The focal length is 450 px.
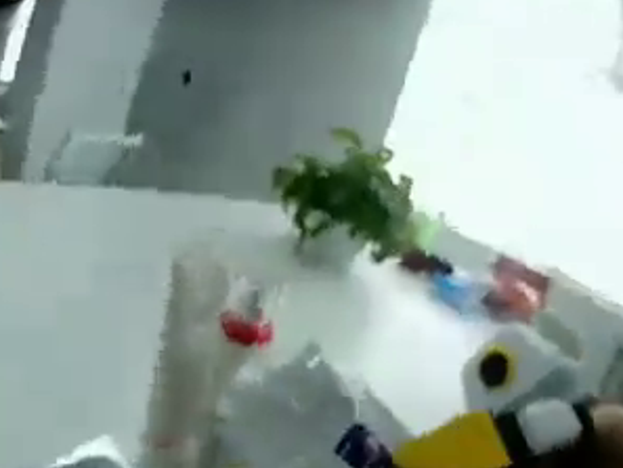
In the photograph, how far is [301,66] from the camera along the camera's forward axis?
2941mm

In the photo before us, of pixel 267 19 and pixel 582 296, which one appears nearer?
pixel 582 296

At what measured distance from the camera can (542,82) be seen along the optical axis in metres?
2.203

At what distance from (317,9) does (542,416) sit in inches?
125.71

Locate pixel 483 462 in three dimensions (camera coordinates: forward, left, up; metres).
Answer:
(0.138, -0.064, -0.081)

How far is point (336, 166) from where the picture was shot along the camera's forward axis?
3.600ft

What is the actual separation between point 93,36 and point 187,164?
129.4 centimetres

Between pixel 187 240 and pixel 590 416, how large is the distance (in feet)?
2.832

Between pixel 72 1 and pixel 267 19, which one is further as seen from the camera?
pixel 267 19

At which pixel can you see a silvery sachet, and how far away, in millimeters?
[309, 439], 133 millimeters

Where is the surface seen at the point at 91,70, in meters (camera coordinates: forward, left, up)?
(2.553, 1.425, 1.123)

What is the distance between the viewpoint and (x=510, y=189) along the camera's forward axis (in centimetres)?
230.6

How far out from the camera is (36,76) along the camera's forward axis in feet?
7.619

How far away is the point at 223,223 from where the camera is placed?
1212 millimetres

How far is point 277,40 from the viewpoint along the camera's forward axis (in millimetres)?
3025

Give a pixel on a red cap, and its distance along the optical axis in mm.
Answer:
[244,332], 323 mm

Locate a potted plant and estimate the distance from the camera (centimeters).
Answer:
(351, 196), 104.8 centimeters

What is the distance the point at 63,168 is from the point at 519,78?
231.6 cm

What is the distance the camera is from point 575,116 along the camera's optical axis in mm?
2109

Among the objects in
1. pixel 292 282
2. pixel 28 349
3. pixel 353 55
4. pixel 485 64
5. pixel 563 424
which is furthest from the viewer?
pixel 353 55
